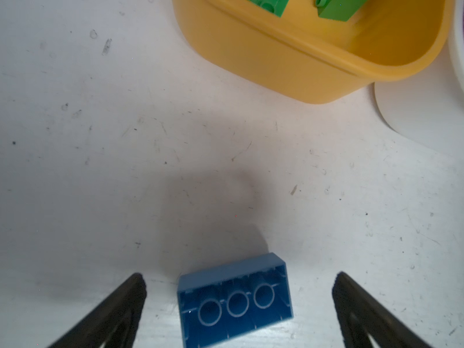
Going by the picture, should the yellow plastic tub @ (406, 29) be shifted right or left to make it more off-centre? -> Right.
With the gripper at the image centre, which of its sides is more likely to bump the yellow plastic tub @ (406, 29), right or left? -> Right.
